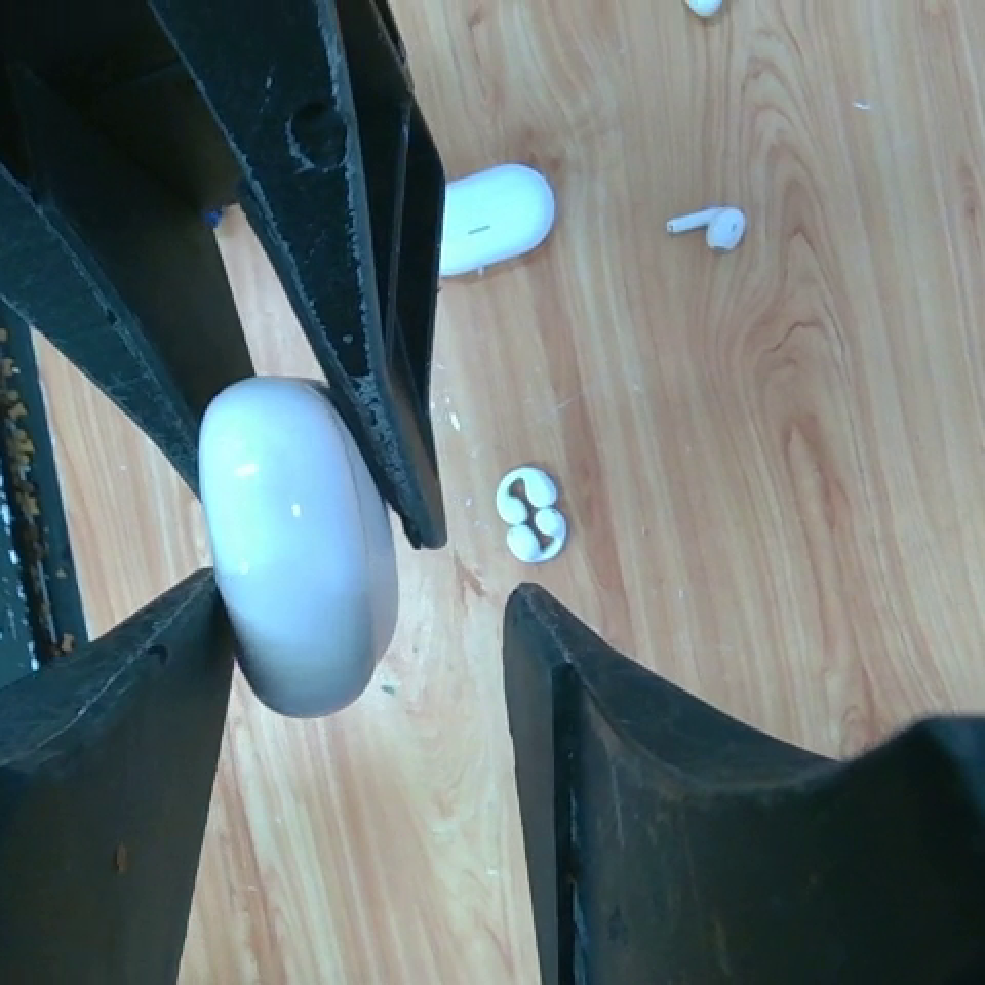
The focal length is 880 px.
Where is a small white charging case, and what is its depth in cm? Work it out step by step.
Position in the image: (497, 220)
Endpoints: (476, 175), (506, 260)
Apparent span = √((506 − 476)² + (260 − 175)²) = 90 px
True span ≈ 4.0 cm
Depth = focal length × true span ÷ apparent span = 880 × 4.0 ÷ 90 = 39.1 cm
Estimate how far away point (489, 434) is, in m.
0.412
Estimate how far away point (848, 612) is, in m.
0.381
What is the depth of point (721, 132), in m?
0.385
